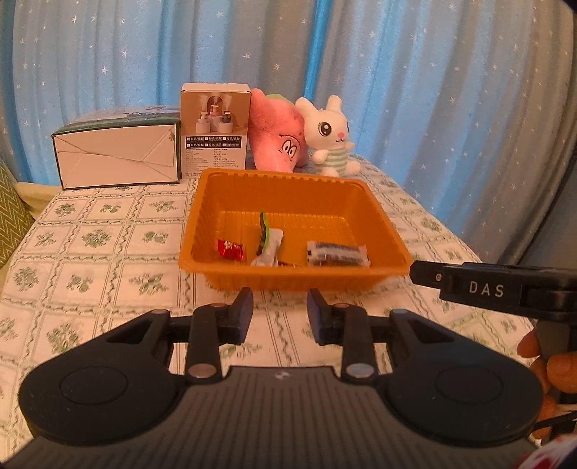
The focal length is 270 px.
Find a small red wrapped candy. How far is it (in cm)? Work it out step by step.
Location: (231, 250)
Edges: (217, 247), (244, 254)
Span in the image = sqrt((244 - 217)^2 + (254 - 247)^2) = 28 px
Physical span ≈ 3.8 cm
Depth = focal length * physical span / span in the image = 270 * 3.8 / 28 = 36.6 cm
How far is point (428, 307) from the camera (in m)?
0.329
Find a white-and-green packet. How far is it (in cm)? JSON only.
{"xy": [268, 245], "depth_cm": 35.2}
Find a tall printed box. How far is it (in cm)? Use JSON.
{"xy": [215, 126], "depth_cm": 48.2}
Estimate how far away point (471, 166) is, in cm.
85.7
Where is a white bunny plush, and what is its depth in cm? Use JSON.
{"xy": [330, 135], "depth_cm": 52.5}
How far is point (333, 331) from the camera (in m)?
0.095
